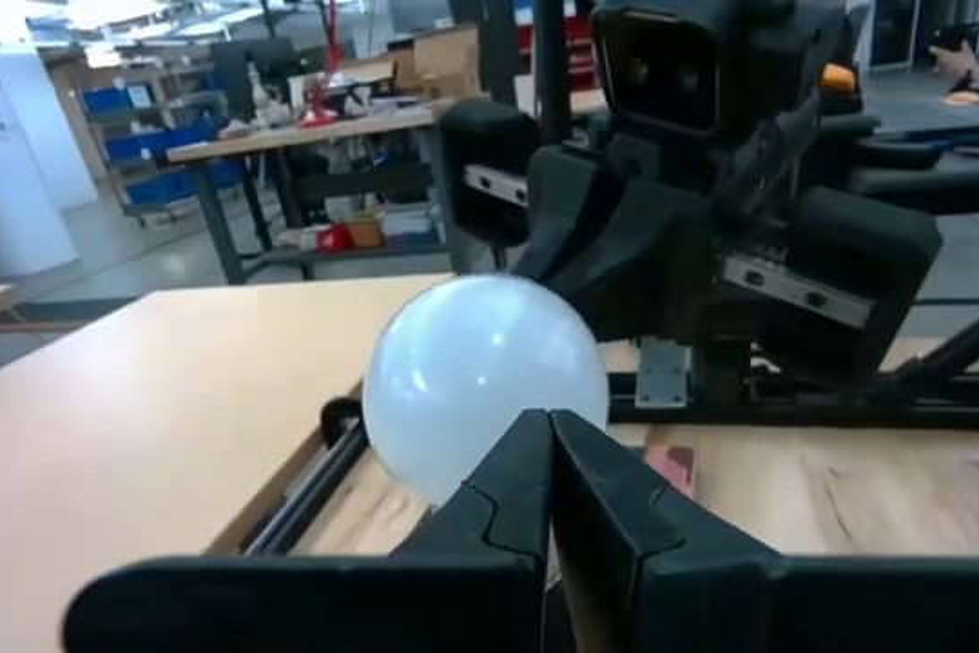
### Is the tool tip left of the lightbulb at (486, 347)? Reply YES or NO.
NO

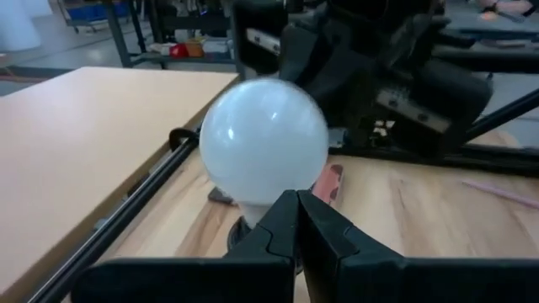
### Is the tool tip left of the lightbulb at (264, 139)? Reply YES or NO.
NO

